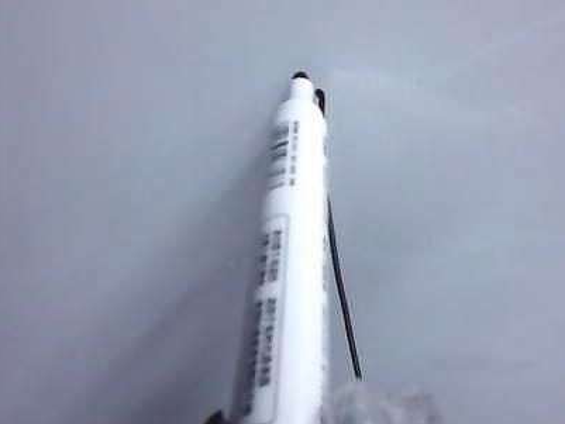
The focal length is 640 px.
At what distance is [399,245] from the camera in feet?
0.589

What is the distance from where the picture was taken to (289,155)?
0.132 m

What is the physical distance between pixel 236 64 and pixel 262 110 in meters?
0.015

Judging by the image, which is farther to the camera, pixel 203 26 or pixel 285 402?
pixel 203 26

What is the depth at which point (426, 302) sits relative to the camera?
0.598 ft

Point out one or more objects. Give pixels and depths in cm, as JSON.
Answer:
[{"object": "marker pen", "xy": [283, 293], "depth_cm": 10.9}, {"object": "whiteboard", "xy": [96, 52], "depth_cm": 18.3}]

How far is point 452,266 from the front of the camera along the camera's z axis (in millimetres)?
177

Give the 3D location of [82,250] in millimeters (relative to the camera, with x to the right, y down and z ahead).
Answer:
(-61, 12, 207)

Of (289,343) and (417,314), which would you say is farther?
(417,314)

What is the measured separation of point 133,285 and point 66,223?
0.091ft

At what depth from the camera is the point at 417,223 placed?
176 mm

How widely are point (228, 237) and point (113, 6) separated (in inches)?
2.87

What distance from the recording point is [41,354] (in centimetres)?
22.2

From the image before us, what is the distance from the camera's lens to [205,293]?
204mm

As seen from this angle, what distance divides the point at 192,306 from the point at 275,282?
0.329 feet

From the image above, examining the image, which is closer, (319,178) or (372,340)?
(319,178)

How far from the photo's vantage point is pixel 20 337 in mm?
222

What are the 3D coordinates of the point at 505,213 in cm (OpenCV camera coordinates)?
(6.0, 0.0, 16.9)
